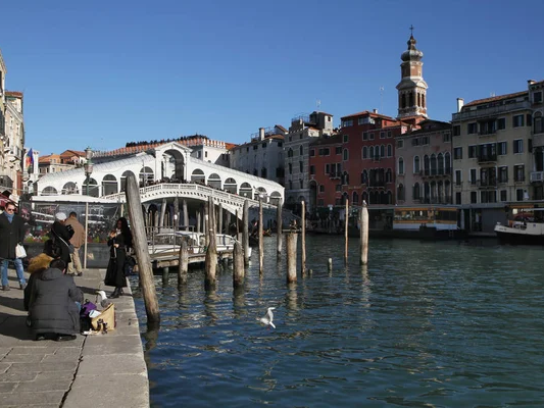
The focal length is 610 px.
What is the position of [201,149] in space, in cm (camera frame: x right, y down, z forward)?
(-824, -639, 7164)

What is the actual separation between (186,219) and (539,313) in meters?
36.5

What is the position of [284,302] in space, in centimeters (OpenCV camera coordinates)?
(28, 228, 1415)

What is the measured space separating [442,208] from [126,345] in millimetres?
40318

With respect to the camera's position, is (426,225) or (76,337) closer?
(76,337)

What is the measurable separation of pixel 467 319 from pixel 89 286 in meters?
7.17

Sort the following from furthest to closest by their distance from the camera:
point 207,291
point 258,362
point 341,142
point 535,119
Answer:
point 341,142 → point 535,119 → point 207,291 → point 258,362

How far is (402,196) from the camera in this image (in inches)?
2058

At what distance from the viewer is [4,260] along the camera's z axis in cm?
1002

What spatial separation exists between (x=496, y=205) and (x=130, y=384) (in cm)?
4330

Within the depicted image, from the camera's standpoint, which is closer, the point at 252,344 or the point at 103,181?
the point at 252,344

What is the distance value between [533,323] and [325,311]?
398 cm

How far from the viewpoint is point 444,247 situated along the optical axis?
35215 mm

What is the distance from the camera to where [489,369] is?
8.19 m

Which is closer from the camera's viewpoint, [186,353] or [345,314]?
[186,353]

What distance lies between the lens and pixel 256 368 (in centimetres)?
817

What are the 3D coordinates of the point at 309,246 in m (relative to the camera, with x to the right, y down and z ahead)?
(2.30, 2.58, 37.30)

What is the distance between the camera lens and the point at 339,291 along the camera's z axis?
1606cm

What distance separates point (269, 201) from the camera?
182 feet

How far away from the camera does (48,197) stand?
18.8 meters

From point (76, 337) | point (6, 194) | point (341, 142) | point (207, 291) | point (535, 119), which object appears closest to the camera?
point (76, 337)

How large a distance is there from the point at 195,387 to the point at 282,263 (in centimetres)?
1831

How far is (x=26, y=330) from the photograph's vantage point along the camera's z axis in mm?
7116
